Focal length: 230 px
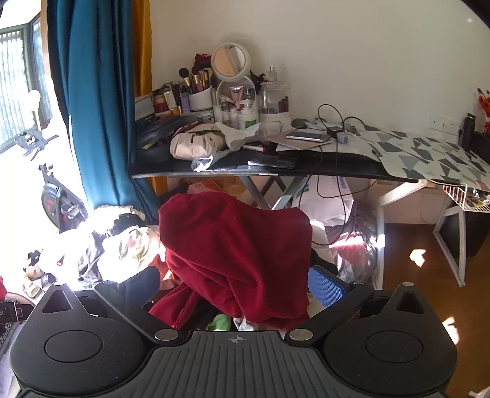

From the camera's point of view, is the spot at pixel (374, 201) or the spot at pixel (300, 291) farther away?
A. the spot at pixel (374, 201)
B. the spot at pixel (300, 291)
A
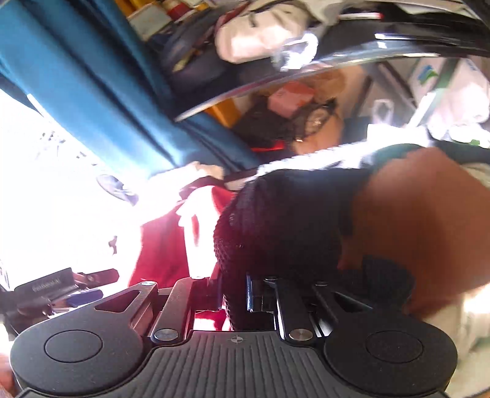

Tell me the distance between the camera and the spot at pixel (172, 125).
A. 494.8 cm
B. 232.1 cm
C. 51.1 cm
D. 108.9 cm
C
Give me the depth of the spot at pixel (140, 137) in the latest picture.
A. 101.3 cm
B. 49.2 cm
B
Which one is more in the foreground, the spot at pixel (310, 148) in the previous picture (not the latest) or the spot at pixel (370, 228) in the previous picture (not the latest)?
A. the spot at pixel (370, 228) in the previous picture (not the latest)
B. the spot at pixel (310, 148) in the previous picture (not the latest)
B
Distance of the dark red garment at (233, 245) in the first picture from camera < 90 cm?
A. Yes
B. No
A
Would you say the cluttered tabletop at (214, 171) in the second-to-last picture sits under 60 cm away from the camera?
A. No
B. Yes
A
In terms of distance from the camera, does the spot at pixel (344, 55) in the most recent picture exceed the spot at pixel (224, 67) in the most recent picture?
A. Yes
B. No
B
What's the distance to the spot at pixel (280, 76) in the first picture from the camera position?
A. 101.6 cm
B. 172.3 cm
A
